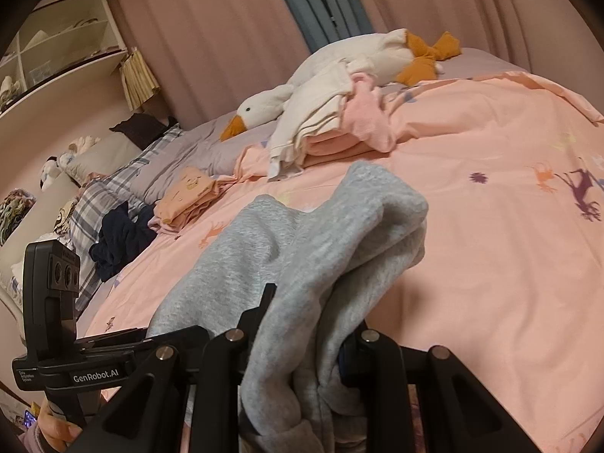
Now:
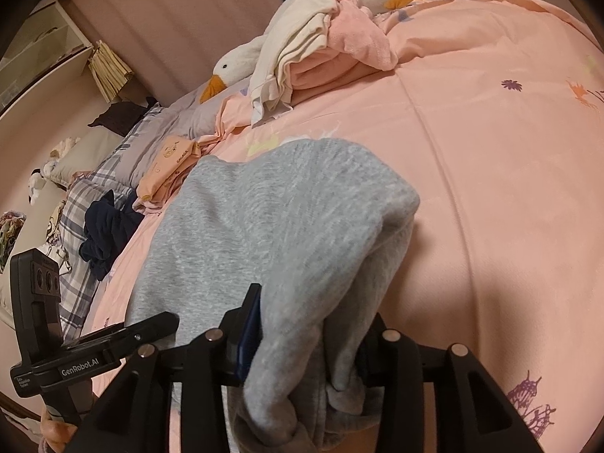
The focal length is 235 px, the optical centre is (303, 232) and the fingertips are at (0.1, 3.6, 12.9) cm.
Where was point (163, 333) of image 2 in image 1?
[189, 346]
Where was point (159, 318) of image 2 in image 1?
[191, 332]
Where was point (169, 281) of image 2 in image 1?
[213, 296]
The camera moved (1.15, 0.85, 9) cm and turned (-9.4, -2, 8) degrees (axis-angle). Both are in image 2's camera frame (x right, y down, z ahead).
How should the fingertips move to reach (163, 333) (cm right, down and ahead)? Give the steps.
In image 1: (189, 346)
Lens distortion: too large to triangulate
Estimated depth ≈ 14.4 cm
Right of the camera ≈ -10.7 cm
Down from the camera ≈ 7.8 cm
Offset = (right, down, depth) - fingertips = (-10.7, 7.8, 14.4) - (0.1, 3.6, 12.9) = (-10.8, 4.2, 1.5) cm
Between the fingers? no
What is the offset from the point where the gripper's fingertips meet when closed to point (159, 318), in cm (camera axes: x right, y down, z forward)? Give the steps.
In image 1: (191, 332)
Lens distortion: too large to triangulate
Estimated depth ≈ 14.7 cm
Right of the camera ≈ -11.1 cm
Down from the camera ≈ 6.6 cm
Offset = (right, down, depth) - fingertips = (-11.1, 6.6, 14.7) - (0.1, 3.6, 12.9) = (-11.2, 3.0, 1.8) cm
Between the fingers? no
